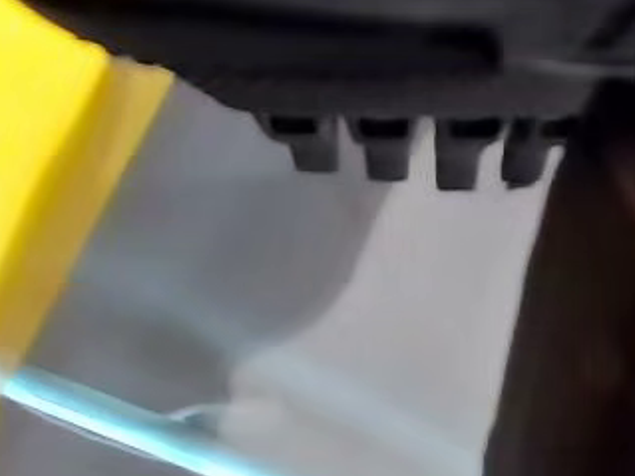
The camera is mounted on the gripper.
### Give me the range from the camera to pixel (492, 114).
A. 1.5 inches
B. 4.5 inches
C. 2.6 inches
C

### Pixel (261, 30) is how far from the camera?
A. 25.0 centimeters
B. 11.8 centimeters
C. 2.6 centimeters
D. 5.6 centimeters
D

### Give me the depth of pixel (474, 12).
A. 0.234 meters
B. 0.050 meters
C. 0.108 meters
B

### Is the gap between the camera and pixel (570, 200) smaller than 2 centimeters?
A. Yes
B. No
B

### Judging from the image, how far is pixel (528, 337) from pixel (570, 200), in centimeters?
1.5 centimeters

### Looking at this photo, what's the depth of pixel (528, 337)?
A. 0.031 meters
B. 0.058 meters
B

